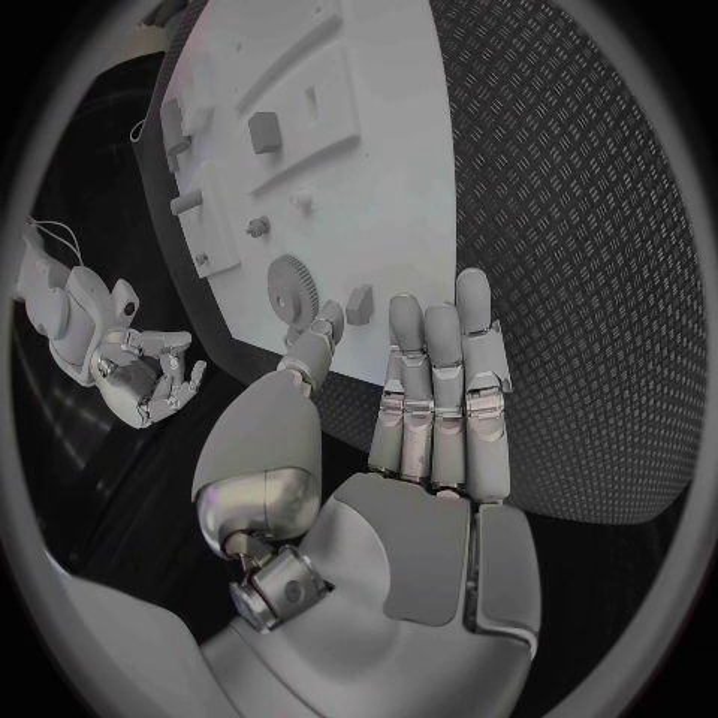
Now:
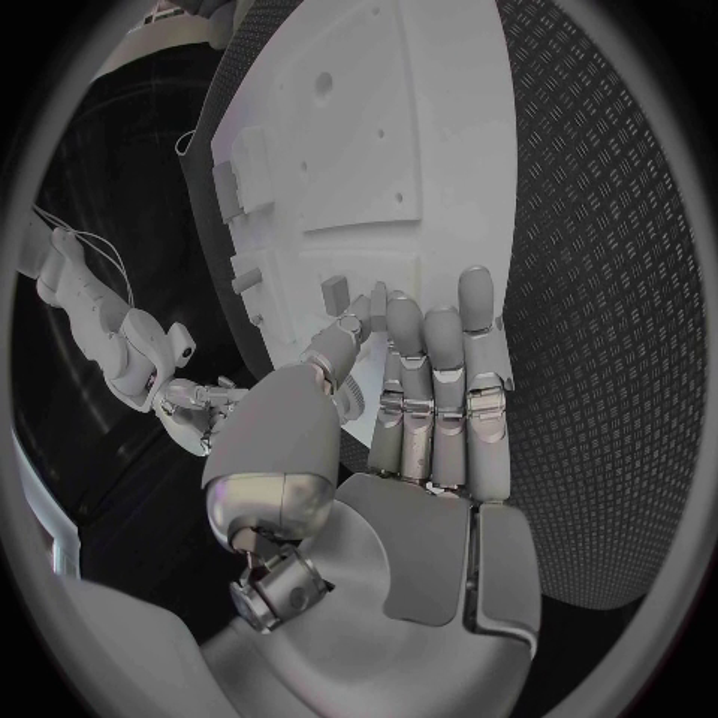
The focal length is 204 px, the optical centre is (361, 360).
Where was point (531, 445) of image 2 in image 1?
[541, 234]
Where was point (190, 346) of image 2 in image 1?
[133, 301]
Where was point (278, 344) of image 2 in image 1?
[227, 289]
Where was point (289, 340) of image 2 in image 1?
[232, 263]
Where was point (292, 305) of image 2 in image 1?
[233, 216]
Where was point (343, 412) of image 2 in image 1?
[292, 312]
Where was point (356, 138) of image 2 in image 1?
out of view
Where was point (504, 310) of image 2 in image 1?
[446, 62]
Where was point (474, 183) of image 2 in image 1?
out of view
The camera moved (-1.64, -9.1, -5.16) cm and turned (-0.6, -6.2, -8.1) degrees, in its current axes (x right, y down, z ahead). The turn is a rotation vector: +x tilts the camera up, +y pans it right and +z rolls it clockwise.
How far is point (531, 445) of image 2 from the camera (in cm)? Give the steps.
Same point in image 1: (541, 234)
Lens distortion: too large to triangulate
Depth by eye ≈ 11.6 cm
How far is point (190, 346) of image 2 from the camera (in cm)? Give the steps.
Same point in image 1: (133, 301)
Lens distortion: too large to triangulate
Depth by eye ≈ 25.3 cm
